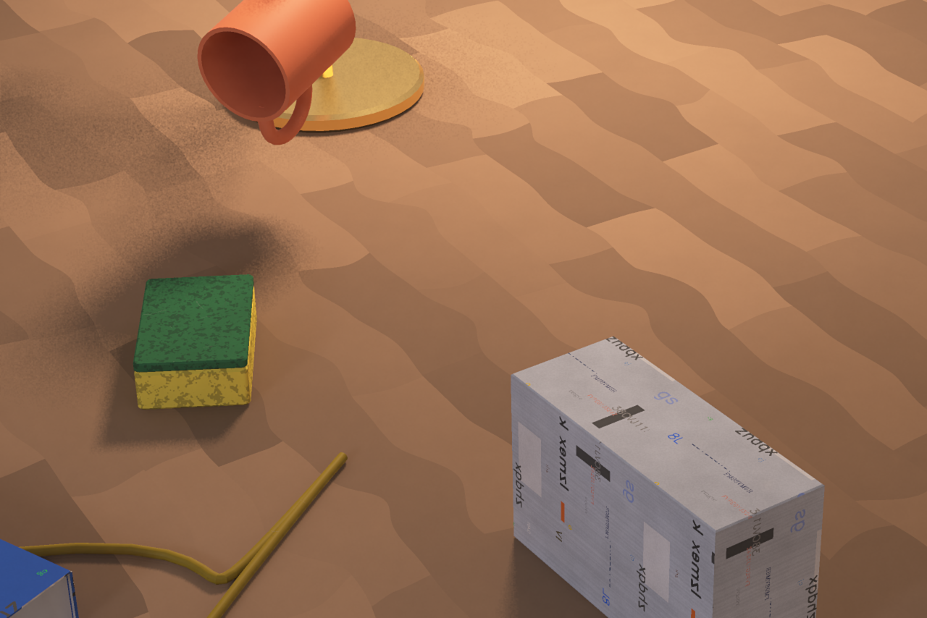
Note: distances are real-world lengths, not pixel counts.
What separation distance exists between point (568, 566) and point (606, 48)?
26.54 inches

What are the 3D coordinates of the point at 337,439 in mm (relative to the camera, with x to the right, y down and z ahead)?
(-72, 74, 1260)

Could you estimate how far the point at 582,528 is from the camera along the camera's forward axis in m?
1.108

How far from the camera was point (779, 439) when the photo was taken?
124.8 centimetres

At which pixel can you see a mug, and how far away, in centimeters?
[292,45], 139.8 centimeters

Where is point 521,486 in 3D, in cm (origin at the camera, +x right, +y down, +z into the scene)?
(3.0, 9.2, 115.1)

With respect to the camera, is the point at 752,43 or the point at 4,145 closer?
the point at 4,145

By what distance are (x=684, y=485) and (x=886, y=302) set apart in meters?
0.384

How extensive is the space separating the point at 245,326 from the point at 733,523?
40.0cm

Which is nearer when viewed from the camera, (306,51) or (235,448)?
(235,448)

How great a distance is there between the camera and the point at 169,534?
1.186 meters

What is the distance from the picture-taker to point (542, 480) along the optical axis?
3.703 ft

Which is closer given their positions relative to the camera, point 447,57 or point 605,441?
point 605,441

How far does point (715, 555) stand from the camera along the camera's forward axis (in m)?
1.011

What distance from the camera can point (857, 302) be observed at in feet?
4.514

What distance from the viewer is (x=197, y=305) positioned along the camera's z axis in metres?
1.331

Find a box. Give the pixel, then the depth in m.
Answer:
(657, 494), 1.036 m

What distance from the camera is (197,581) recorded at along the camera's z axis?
115.0 cm

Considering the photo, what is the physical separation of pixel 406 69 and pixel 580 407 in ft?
2.023
